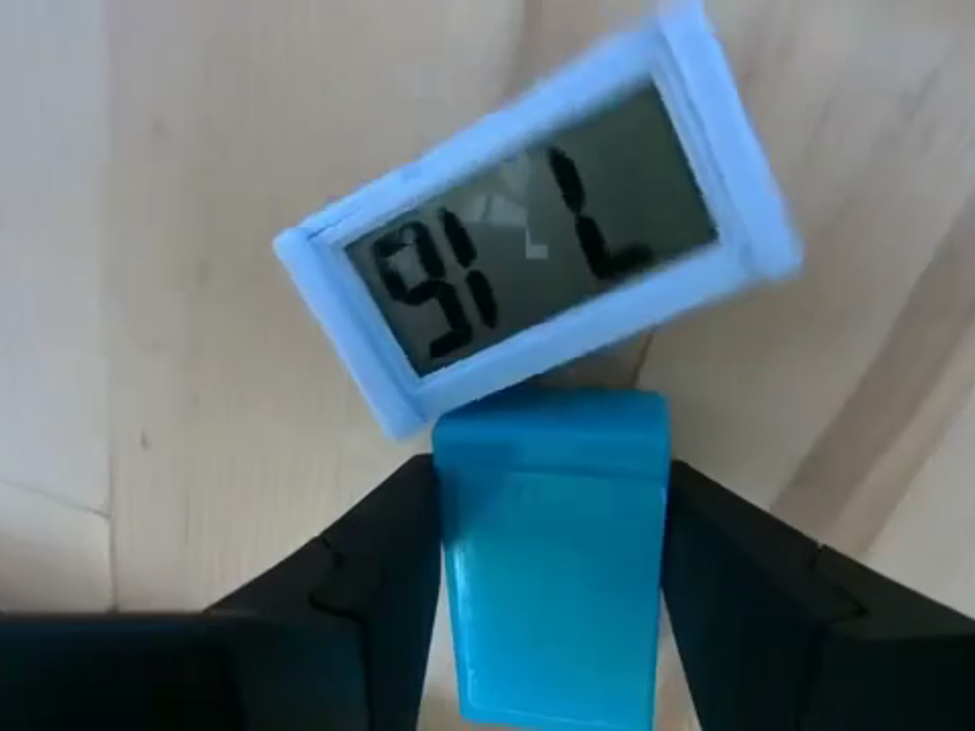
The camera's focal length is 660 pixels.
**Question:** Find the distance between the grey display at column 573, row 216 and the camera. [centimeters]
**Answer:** 8.1 cm

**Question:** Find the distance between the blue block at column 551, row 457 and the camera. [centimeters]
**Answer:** 9.0 cm

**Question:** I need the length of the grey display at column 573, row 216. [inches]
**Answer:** 1.7 in

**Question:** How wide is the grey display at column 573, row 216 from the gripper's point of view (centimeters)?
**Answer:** 2.0 cm

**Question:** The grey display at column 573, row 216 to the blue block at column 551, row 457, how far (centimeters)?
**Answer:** 3.2 cm

